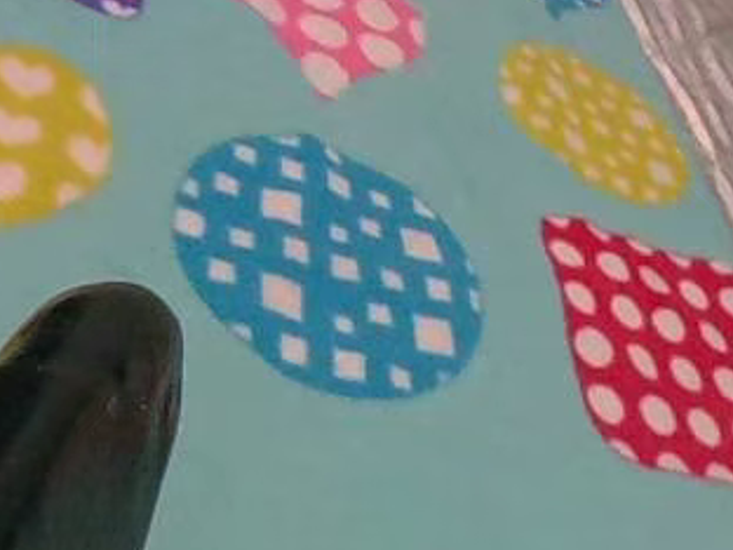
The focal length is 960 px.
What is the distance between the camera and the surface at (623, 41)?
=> 66.2 centimeters
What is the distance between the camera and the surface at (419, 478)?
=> 31.8 centimeters
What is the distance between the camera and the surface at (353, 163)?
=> 42.0 centimeters
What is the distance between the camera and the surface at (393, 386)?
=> 34.1 centimeters
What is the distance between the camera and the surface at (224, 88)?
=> 41.3 centimeters
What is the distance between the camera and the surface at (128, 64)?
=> 39.2 centimeters
